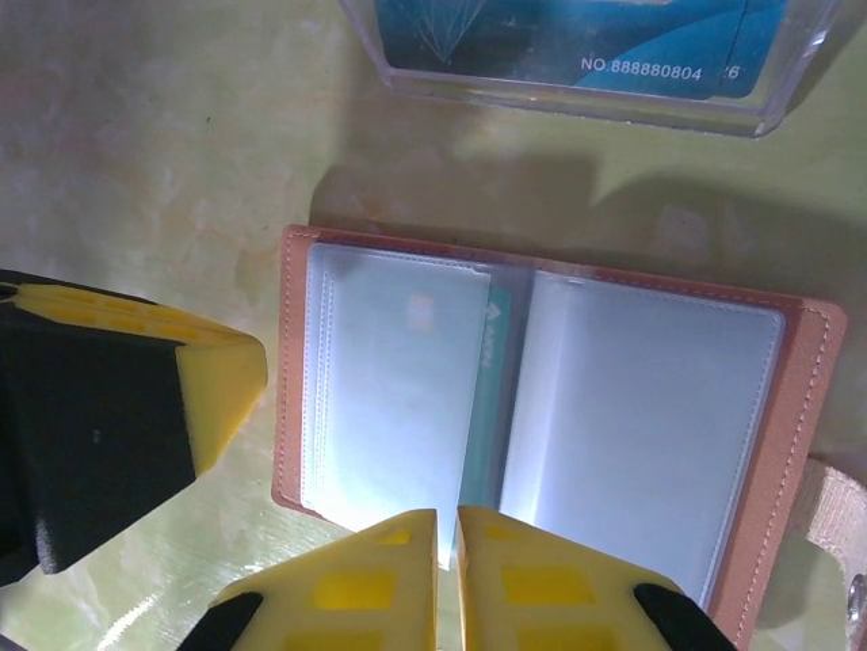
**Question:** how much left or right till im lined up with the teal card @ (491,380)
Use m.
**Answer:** right: 0.014 m

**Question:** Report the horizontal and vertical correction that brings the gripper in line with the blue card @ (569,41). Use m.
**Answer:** right: 0.029 m, up: 0.081 m

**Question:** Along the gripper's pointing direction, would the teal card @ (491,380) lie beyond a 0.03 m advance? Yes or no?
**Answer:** yes

